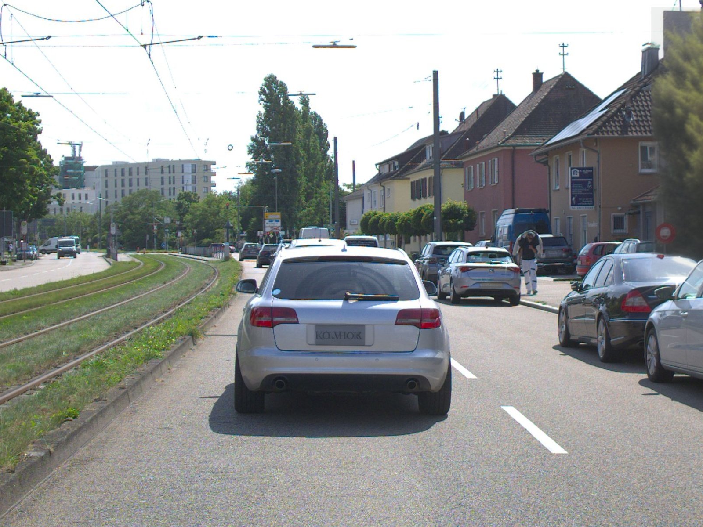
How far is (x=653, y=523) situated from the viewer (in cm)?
829

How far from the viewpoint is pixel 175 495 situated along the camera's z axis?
891cm

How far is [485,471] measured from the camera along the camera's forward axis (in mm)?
10030

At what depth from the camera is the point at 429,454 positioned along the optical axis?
10.7m

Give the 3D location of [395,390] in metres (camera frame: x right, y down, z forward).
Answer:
(0.34, 0.98, 11.71)

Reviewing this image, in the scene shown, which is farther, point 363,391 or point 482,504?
point 363,391

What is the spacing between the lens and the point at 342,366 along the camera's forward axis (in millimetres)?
11667

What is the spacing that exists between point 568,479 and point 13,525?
370 centimetres

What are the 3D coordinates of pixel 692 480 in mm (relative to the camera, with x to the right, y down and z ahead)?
(2197, 1390, 9704)

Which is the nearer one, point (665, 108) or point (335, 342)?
point (335, 342)

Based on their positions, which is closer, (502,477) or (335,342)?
(502,477)

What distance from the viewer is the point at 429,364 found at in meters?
11.7

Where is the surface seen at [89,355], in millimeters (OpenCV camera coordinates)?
(-3204, 1118, 18418)

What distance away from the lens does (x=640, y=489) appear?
30.5ft

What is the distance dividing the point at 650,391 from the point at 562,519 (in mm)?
7531

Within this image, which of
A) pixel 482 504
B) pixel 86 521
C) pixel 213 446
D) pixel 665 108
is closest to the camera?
pixel 86 521

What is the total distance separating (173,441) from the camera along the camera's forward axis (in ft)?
37.1

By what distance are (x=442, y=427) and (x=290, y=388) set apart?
1389 millimetres

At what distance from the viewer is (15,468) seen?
8.69 m

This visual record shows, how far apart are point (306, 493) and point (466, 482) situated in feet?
3.77

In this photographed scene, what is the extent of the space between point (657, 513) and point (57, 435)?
166 inches

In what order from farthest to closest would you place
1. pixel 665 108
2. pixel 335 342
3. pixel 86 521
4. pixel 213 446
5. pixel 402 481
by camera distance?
1. pixel 665 108
2. pixel 335 342
3. pixel 213 446
4. pixel 402 481
5. pixel 86 521

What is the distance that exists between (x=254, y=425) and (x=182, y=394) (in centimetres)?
254
